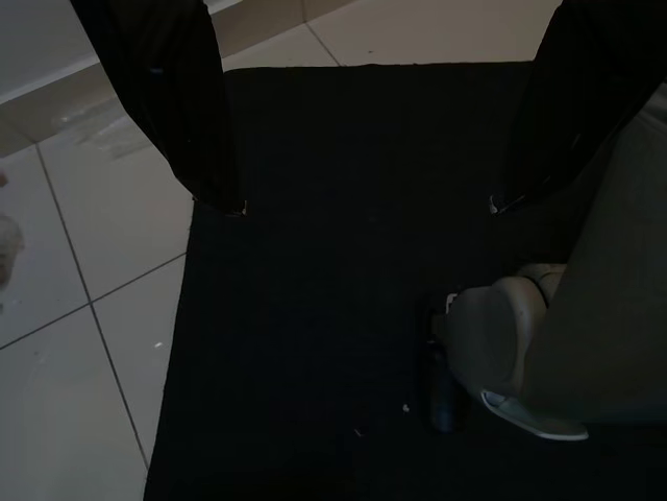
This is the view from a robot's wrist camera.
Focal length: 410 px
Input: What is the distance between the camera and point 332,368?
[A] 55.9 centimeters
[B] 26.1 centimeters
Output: [A]
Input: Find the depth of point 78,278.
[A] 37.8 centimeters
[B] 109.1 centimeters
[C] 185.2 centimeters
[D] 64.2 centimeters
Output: [D]
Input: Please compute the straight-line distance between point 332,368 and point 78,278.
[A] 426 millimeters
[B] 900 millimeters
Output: [A]
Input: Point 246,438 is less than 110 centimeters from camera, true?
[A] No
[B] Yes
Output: [B]
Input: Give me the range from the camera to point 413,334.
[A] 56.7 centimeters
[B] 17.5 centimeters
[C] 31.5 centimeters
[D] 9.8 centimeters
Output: [A]
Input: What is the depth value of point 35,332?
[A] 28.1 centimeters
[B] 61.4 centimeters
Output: [B]
